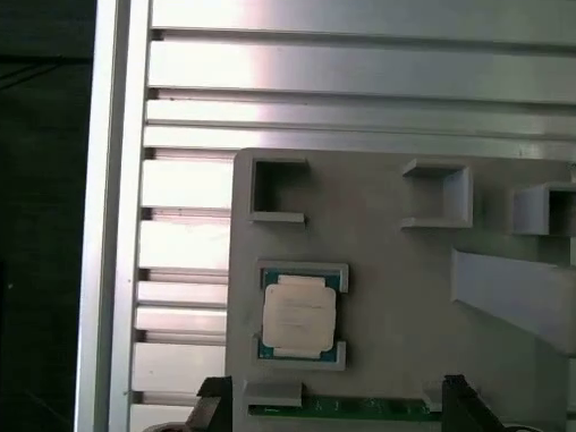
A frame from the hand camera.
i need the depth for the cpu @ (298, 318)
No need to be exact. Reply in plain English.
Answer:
Roughly 0.27 m.
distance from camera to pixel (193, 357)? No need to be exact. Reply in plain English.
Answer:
0.30 m or so.
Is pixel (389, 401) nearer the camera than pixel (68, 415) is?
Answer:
yes
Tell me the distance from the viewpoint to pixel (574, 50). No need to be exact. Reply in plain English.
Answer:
I'd estimate 0.29 m.
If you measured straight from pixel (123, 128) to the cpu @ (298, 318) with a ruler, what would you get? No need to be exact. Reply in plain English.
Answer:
It's about 0.17 m.
